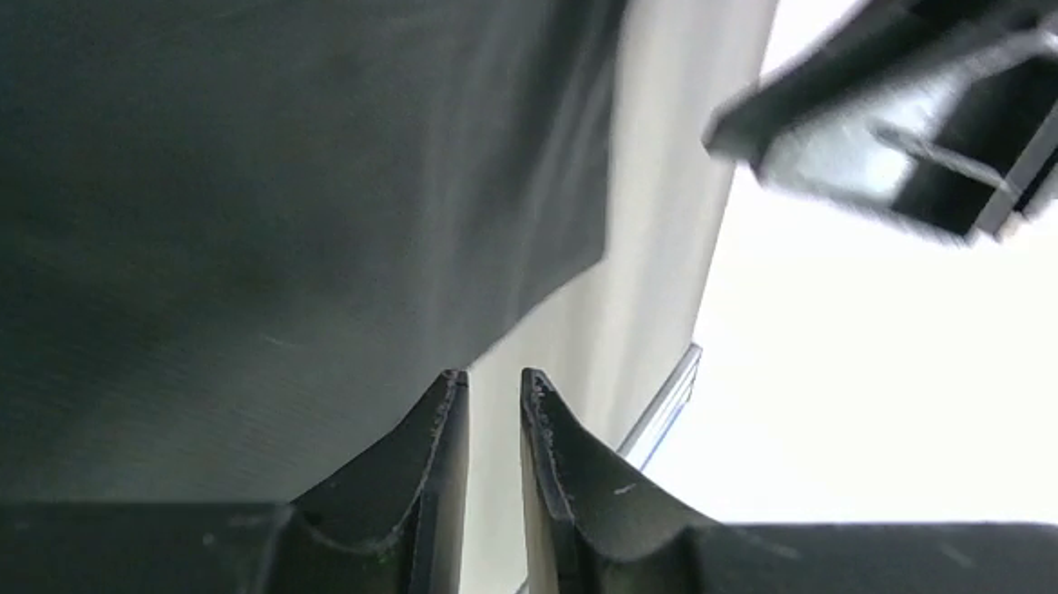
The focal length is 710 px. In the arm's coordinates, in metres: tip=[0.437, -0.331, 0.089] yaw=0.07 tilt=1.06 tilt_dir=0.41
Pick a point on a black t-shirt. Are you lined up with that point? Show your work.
Black t-shirt: at (263, 129)
Where the gripper would land if it went straight down: (312, 314)
Offset right in the picture ~ -0.003 m
Offset up in the picture ~ 0.047 m
Picture right, in the arm's axes = (cos(yaw), sin(yaw)) = (cos(0.07), sin(0.07)) = (0.998, 0.070)
Picture up, in the arm's axes = (-sin(yaw), cos(yaw)) = (-0.070, 0.998)
Move = offset right * picture right + offset up * picture up = -0.003 * (0.998, 0.070) + 0.047 * (-0.070, 0.998) = (-0.006, 0.047) m
Goal = tip + move = (0.437, -0.331) + (-0.006, 0.047) = (0.431, -0.284) m
Distance to move = sqrt((-0.006)**2 + 0.047**2) = 0.047 m
Lined up (within 0.02 m)? 0.047 >= 0.02, so no
